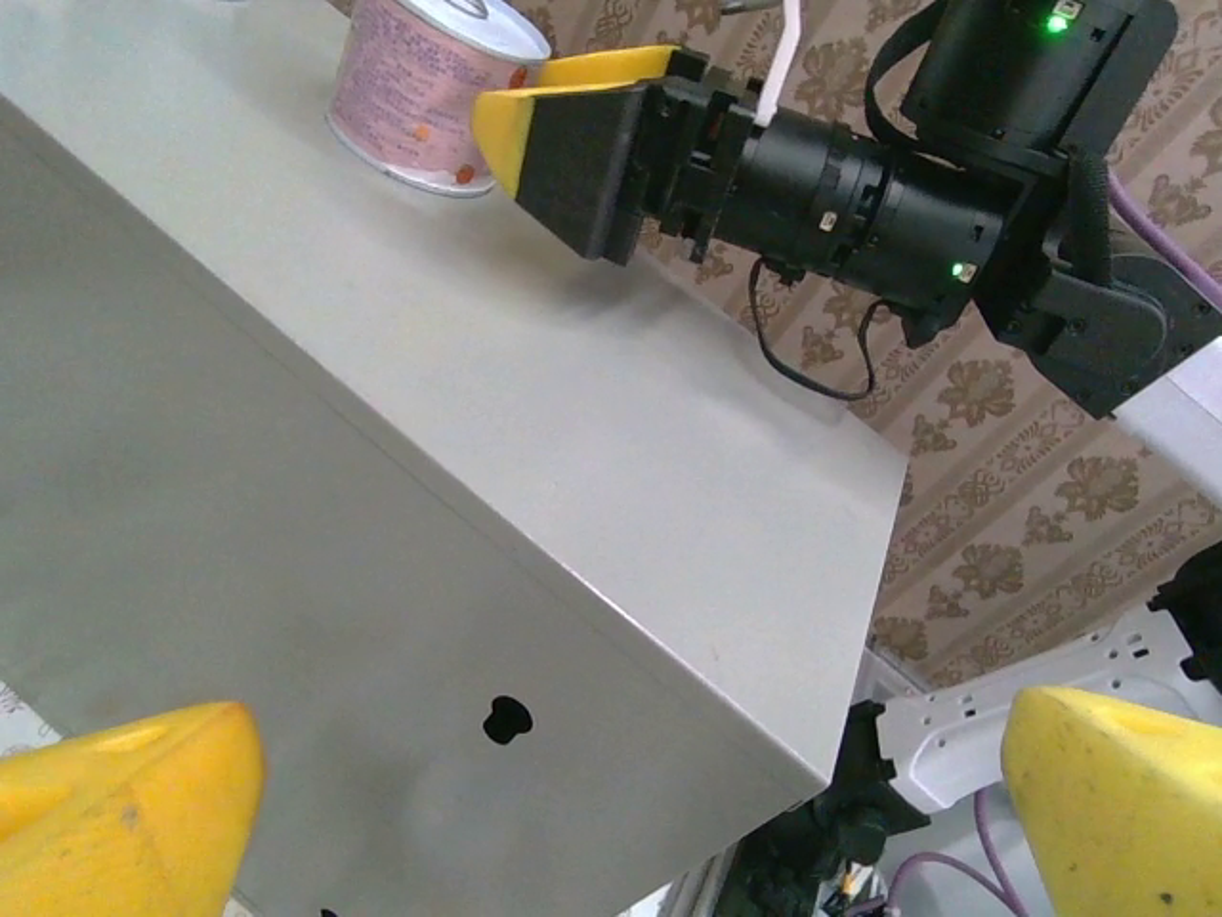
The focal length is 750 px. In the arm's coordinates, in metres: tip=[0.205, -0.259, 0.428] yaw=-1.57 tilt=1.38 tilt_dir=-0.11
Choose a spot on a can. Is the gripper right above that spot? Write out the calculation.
Can: pixel (417, 62)
Going straight down, the gripper lands at: (459, 912)
Gap right in the image ≈ -0.080 m
Gap up in the image ≈ 0.249 m
Image right, in the arm's axes = (cos(yaw), sin(yaw)) = (cos(-1.57), sin(-1.57)) = (0.001, -1.000)
Image up, in the arm's axes = (-sin(yaw), cos(yaw)) = (1.000, 0.001)
Move = gap right × image right + gap up × image up = -0.080 × (0.001, -1.000) + 0.249 × (1.000, 0.001) = (0.249, 0.080) m
Target = tip + move = (0.205, -0.259) + (0.249, 0.080) = (0.454, -0.179) m
Distance to move = √(0.249² + 0.080²) = 0.262 m
Lined up (within 0.02 m)? 0.262 ≥ 0.02, so no
